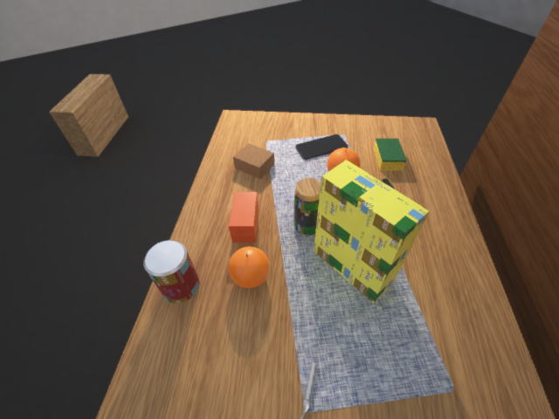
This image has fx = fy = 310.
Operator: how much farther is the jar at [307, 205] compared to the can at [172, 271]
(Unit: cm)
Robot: 9.7
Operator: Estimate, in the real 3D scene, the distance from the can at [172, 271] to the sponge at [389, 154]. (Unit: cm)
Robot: 60.8
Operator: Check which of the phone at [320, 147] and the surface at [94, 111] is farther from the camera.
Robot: surface at [94, 111]
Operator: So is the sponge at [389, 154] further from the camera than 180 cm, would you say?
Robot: No.
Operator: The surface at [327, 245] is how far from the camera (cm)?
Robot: 60.9
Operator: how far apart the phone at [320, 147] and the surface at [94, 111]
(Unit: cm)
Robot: 156.3
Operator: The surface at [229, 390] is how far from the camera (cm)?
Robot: 50.0
